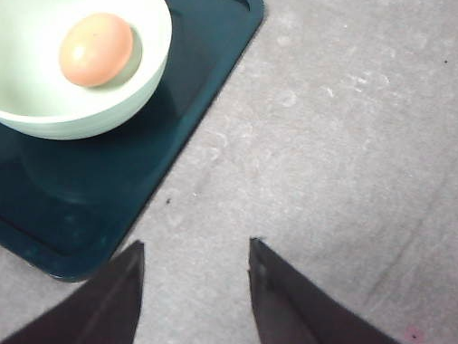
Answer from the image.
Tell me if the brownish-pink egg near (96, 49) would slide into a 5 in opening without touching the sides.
Yes.
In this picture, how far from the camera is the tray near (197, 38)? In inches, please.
12.7 in.
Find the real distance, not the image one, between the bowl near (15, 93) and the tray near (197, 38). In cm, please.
14.0 cm.
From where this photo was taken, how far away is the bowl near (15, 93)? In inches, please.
10.6 in.
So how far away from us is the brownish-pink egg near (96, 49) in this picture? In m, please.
0.266 m.
